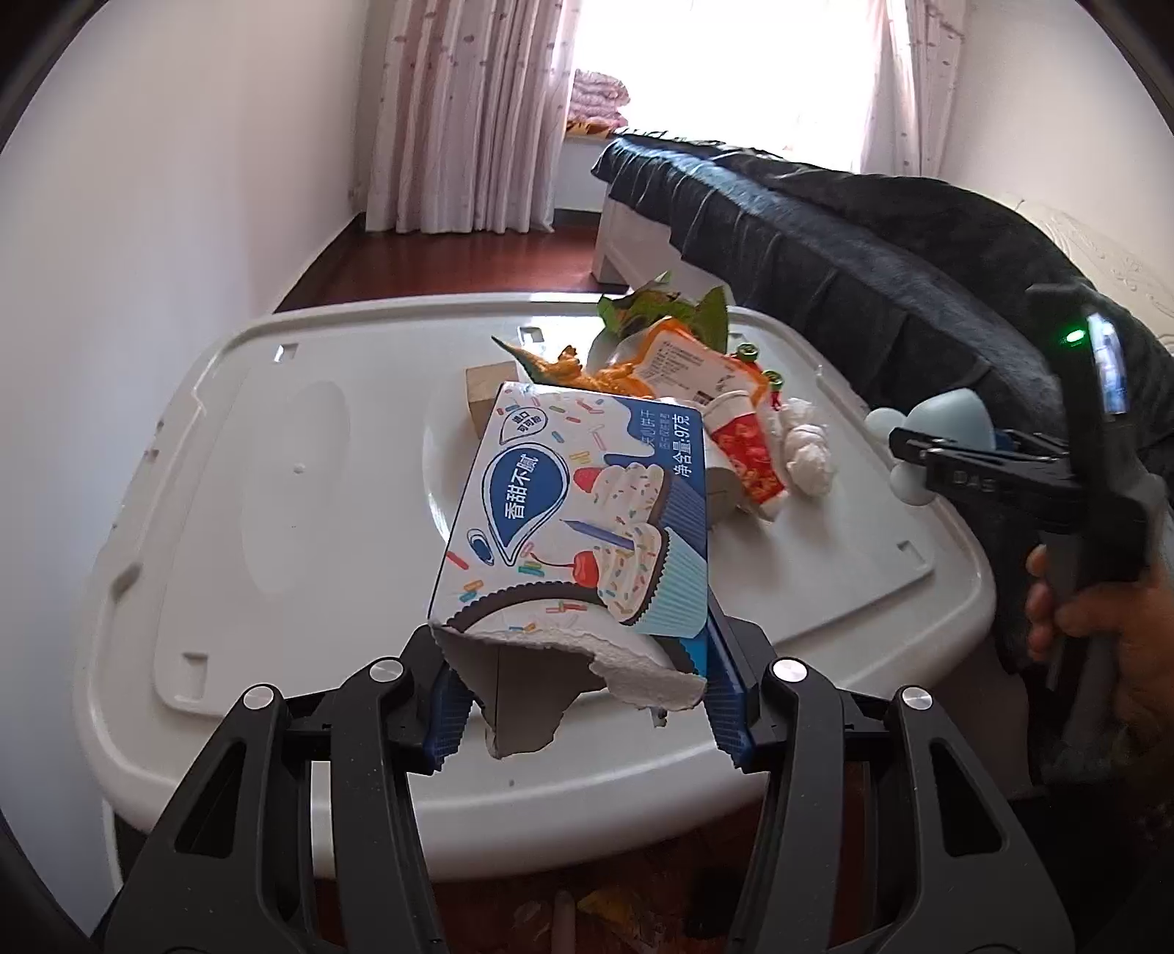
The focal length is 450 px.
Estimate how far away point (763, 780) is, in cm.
15.8
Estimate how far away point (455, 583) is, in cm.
7.9
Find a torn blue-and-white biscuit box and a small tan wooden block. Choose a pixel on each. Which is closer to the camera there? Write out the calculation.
Torn blue-and-white biscuit box: pixel (572, 584), depth ~ 8.4 cm
Small tan wooden block: pixel (483, 379), depth ~ 28.1 cm
Compare the depths: 8.4 < 28.1
Answer: torn blue-and-white biscuit box
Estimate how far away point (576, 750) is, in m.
0.162
